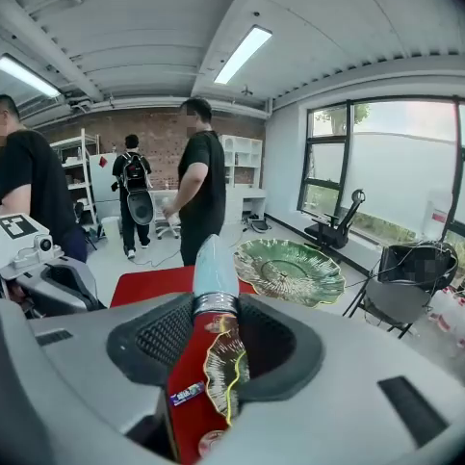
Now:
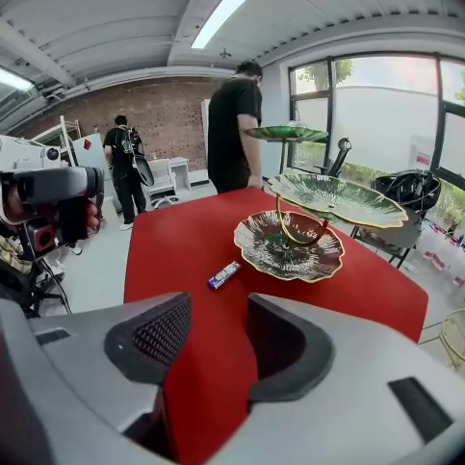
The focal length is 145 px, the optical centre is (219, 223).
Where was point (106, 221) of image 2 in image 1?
[108, 241]
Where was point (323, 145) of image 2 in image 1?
[336, 192]
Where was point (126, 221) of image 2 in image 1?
[125, 247]
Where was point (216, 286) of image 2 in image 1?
[177, 404]
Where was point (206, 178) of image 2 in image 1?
hidden
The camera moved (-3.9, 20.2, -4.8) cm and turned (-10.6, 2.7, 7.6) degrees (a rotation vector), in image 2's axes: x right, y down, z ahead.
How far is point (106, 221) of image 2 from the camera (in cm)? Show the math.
In image 1: (108, 241)
Lens distortion: too large to triangulate
Depth ~ 232.8 cm
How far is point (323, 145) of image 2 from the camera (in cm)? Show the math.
In image 1: (336, 192)
Lens distortion: too large to triangulate
Depth ~ 219.5 cm
